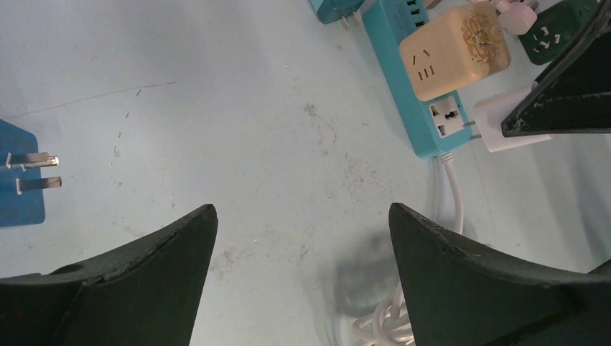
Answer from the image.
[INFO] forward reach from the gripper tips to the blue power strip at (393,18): 21 centimetres
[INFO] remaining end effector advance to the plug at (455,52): 13 centimetres
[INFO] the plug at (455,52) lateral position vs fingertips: 11 centimetres to the right
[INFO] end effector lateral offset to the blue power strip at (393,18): 8 centimetres to the right
